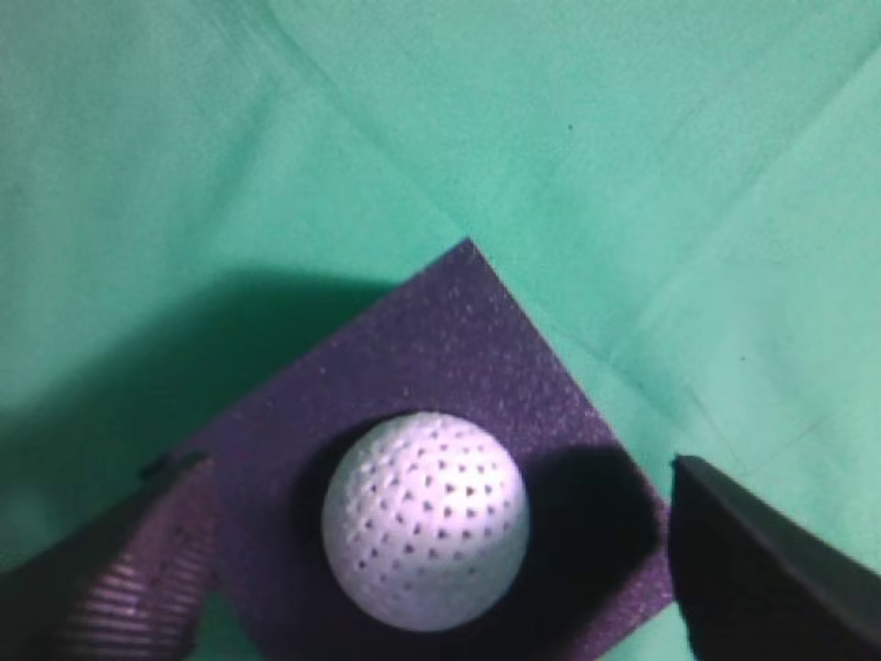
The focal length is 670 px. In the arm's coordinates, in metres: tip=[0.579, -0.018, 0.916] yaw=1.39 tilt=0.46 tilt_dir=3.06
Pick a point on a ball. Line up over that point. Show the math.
Ball: pixel (427, 521)
Where the gripper would land: (437, 443)
Error right in the picture ≈ -0.002 m
Error up in the picture ≈ -0.014 m
Picture right, in the arm's axes = (cos(yaw), sin(yaw)) = (cos(1.39), sin(1.39)) = (0.180, 0.984)
Picture up, in the arm's axes = (-sin(yaw), cos(yaw)) = (-0.984, 0.180)
Move = error right * picture right + error up * picture up = -0.002 * (0.180, 0.984) + (-0.014) * (-0.984, 0.180) = (0.013, -0.004) m
Goal = tip + move = (0.579, -0.018) + (0.013, -0.004) = (0.592, -0.022) m
Length of the move = sqrt(0.013^2 + (-0.004)^2) = 0.014 m
Already lined up (within 0.02 m)? 0.014 < 0.02, so yes
